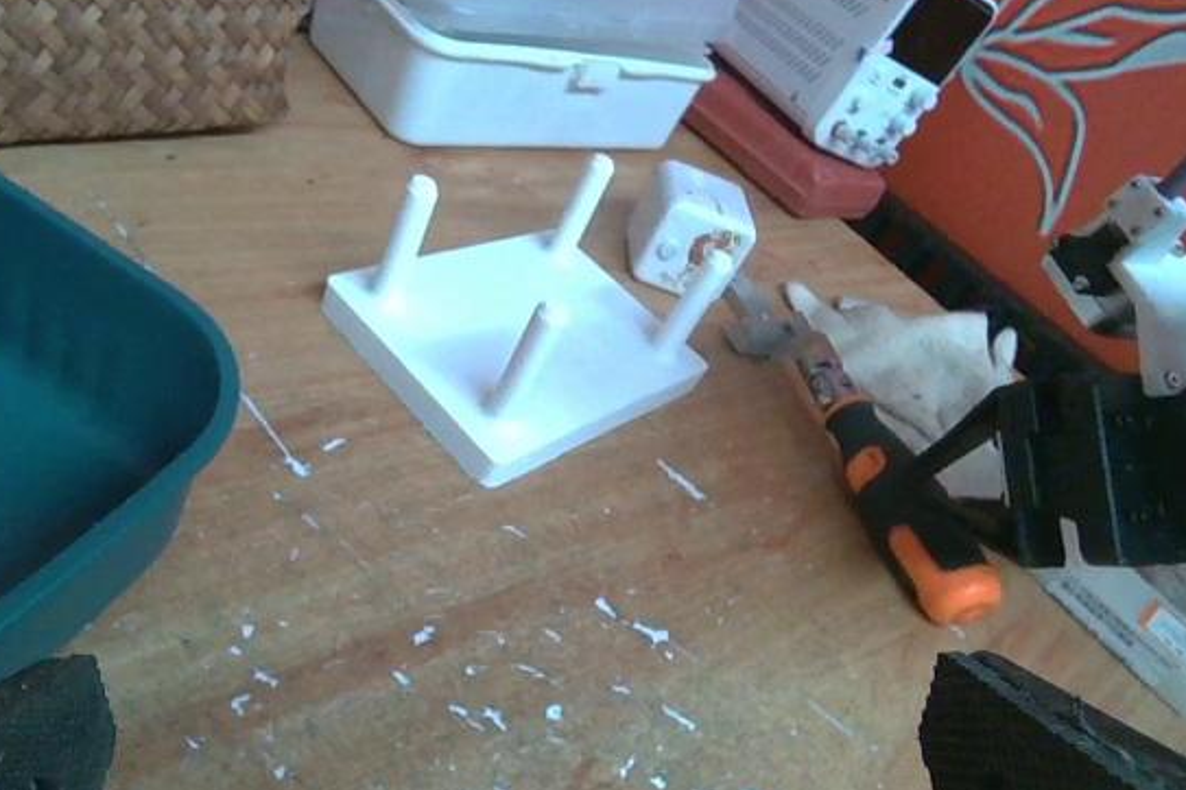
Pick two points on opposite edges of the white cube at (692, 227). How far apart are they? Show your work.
True size ≈ 7.2 cm
Edges: (668, 289), (713, 176)
Size in pixels = sqrt((713 - 668)^2 + (289 - 176)^2) = 122 px
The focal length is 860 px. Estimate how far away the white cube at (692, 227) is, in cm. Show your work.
Distance from the camera = focal length * true size / size in pixels = 860 * 7.2 / 122 = 50.8 cm
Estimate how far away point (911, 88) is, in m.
0.649
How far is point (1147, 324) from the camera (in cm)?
29.8
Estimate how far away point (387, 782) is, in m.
0.241
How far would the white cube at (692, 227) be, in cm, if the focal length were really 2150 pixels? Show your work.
Distance from the camera = focal length * true size / size in pixels = 2150 * 7.2 / 122 = 126.9 cm
